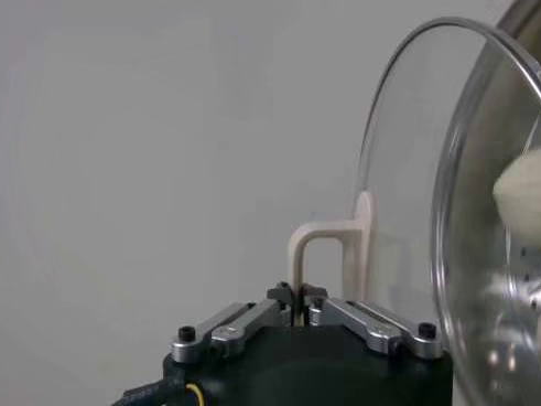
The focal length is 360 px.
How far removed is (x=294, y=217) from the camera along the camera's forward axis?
0.519 metres

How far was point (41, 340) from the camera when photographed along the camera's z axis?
56.3 cm

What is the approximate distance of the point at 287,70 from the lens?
0.493 meters

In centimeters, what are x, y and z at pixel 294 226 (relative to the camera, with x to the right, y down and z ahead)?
(3.5, 3.4, 52.1)

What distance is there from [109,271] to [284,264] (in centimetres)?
26.3

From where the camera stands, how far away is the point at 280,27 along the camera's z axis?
1.595ft

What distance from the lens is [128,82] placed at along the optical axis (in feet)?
1.658

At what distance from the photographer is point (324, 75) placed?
19.39 inches

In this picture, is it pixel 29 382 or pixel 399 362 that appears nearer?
pixel 399 362

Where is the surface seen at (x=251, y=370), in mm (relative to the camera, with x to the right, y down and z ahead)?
(-7, 65, 141)

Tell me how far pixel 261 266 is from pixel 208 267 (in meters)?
0.078

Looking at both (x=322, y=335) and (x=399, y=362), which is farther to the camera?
(x=322, y=335)

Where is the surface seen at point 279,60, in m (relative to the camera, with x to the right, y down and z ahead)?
(0.012, -0.193, 0.492)

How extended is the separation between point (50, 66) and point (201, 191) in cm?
27.2

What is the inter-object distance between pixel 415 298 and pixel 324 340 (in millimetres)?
409

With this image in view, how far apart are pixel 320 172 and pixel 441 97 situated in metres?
0.193

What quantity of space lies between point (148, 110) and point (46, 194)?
196mm

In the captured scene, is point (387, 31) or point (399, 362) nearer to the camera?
point (399, 362)

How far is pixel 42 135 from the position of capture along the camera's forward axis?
52.1cm

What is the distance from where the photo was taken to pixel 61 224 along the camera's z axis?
21.11 inches

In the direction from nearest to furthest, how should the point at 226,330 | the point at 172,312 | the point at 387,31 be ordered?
1. the point at 226,330
2. the point at 387,31
3. the point at 172,312

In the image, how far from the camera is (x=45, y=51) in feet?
1.663

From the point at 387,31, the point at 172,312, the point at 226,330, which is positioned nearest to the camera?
the point at 226,330
